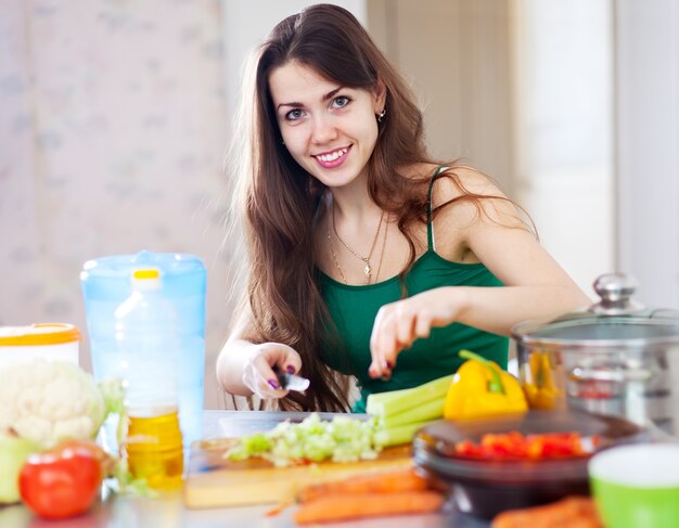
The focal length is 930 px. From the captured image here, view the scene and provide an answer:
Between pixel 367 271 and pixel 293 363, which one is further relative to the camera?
pixel 367 271

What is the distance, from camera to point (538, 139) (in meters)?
4.48

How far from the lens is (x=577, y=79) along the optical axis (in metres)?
4.30

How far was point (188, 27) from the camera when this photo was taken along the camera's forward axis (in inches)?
150

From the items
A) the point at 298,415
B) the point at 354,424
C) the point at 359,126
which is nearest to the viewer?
the point at 354,424

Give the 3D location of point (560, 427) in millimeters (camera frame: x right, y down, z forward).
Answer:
(255, 190, 1074)

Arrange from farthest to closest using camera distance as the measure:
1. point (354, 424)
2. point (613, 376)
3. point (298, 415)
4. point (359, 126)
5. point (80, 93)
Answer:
point (80, 93), point (359, 126), point (298, 415), point (354, 424), point (613, 376)

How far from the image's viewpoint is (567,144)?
441 cm

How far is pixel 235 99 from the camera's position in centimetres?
376

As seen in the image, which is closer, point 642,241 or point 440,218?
point 440,218

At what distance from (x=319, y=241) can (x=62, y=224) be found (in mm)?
1969

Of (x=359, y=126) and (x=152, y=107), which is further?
(x=152, y=107)

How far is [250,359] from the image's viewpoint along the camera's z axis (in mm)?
1567

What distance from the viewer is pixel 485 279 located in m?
2.04

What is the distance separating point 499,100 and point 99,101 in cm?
191

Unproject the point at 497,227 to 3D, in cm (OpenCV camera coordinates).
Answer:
(31, -7, 181)

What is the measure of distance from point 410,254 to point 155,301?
0.80 m

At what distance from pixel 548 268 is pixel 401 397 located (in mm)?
530

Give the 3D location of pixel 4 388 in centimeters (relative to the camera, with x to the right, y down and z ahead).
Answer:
(-44, 16, 121)

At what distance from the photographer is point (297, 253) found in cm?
210

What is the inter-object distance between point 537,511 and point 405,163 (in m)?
1.21

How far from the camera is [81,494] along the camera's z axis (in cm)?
110

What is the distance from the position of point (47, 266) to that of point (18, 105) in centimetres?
66
